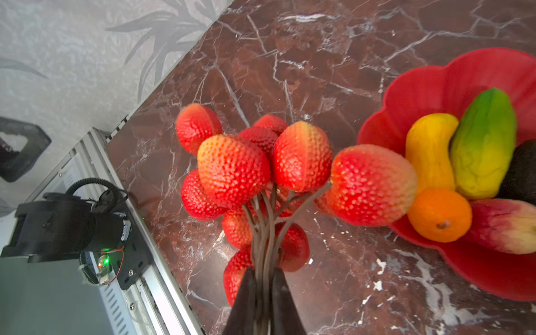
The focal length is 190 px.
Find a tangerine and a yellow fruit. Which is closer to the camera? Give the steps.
Tangerine: pixel (440, 215), depth: about 18.1 cm
Yellow fruit: pixel (430, 133), depth: about 22.6 cm
Compare the depths: 18.1 < 22.6
Closer to the camera: tangerine
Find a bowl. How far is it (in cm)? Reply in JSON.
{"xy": [430, 90], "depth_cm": 25.2}
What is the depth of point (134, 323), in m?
0.313
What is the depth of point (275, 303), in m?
0.070
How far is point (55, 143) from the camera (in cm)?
48.9
